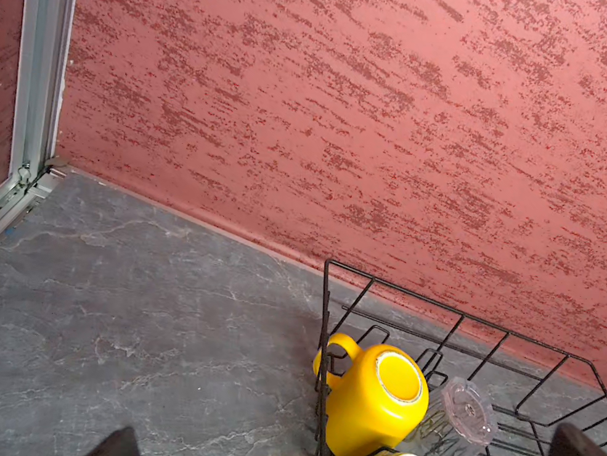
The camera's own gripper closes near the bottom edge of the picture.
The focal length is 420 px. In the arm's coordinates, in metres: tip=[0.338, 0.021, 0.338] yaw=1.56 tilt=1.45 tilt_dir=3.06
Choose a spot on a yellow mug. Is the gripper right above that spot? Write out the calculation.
Yellow mug: pixel (378, 398)
Spot straight below the gripper: below the picture
Gap right in the picture: about 0.148 m
Gap up in the picture: about 0.170 m
Picture right, in the arm's axes = (cos(yaw), sin(yaw)) = (cos(1.56), sin(1.56)) = (0.011, 1.000)
Picture up, in the arm's axes = (-sin(yaw), cos(yaw)) = (-1.000, 0.011)
Move = gap right * picture right + gap up * picture up = 0.148 * (0.011, 1.000) + 0.170 * (-1.000, 0.011) = (-0.168, 0.150) m
Target = tip + move = (0.338, 0.021) + (-0.168, 0.150) = (0.170, 0.171) m
Distance to move = sqrt((-0.168)^2 + 0.150^2) = 0.225 m
Lined up (within 0.02 m)? 0.225 >= 0.02, so no
